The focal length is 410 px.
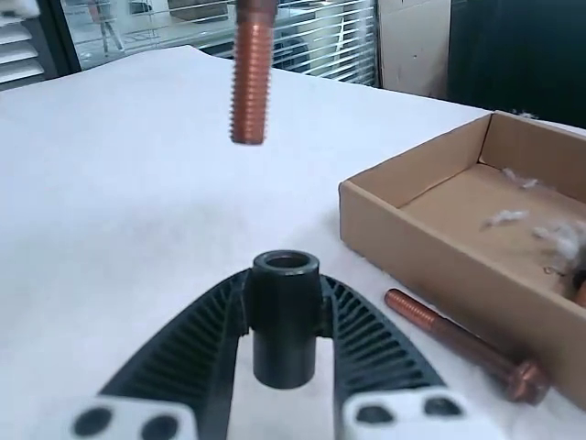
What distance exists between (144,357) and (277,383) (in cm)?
4.9

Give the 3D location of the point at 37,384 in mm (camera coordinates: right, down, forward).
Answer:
(-127, 80, 201)

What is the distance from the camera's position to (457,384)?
0.194 m

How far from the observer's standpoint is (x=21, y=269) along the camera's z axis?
271mm

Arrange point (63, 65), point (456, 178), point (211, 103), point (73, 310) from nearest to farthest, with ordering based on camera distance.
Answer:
point (73, 310)
point (456, 178)
point (211, 103)
point (63, 65)

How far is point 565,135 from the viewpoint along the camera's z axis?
284mm

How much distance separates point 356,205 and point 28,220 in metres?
0.254

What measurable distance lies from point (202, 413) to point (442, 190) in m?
0.274

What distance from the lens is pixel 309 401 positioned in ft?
0.632

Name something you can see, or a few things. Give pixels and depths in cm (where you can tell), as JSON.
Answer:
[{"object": "bolt", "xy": [252, 77]}, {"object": "sleeve", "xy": [285, 321], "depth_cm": 12.3}]

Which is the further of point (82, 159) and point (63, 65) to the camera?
point (63, 65)

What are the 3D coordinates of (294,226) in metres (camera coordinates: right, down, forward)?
(-0.004, 0.005, 0.296)

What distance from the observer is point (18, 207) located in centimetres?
33.5

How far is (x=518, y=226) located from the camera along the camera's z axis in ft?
0.906

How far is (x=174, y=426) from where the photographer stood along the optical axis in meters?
0.071

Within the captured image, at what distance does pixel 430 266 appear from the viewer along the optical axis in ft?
0.700

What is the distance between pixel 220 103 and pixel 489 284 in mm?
425

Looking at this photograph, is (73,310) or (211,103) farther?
(211,103)
